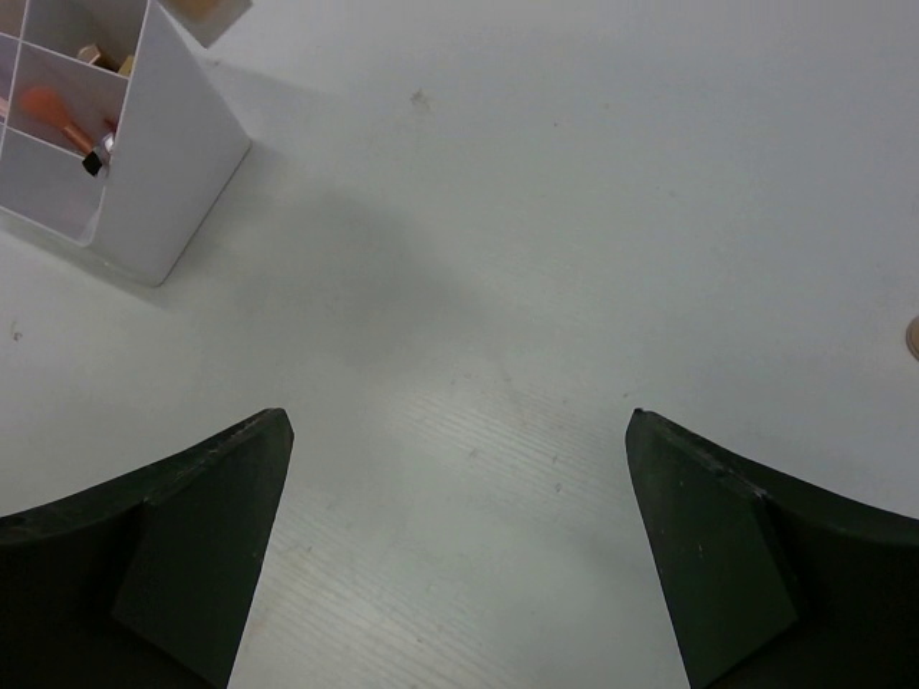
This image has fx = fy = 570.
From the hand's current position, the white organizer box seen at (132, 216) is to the left.
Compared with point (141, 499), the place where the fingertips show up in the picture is higher.
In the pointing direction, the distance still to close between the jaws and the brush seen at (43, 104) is 27.2 centimeters.
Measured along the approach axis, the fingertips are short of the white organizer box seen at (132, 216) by 21.8 centimeters.
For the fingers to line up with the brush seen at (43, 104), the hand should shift 26.9 centimeters left.
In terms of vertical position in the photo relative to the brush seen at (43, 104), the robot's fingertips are further down.
